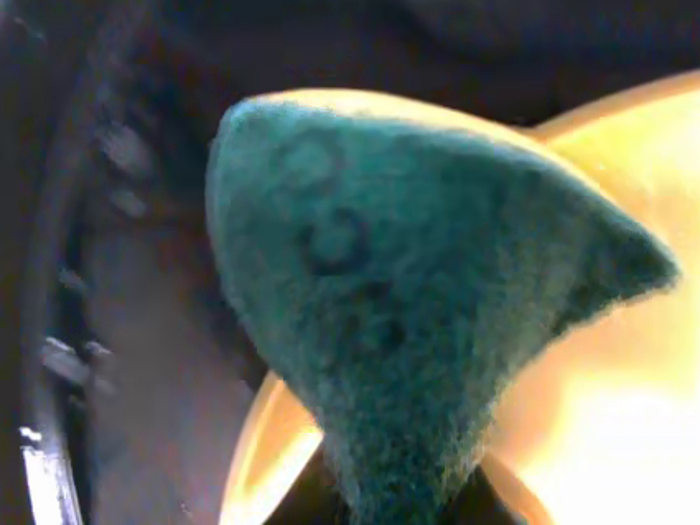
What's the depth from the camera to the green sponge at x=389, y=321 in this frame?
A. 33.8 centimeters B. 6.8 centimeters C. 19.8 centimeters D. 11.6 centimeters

B.

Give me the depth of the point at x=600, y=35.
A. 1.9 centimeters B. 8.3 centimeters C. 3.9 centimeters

B.

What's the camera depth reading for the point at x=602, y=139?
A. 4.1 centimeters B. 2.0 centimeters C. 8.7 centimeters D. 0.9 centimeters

C.

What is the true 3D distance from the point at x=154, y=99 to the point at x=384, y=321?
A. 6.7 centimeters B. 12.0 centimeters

A.

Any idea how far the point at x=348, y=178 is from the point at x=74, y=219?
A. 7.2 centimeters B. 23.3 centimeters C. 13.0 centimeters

A.

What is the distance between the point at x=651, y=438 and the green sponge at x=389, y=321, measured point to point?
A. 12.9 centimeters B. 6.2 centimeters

B.

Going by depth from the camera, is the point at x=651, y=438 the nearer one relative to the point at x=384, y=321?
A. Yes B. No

B.

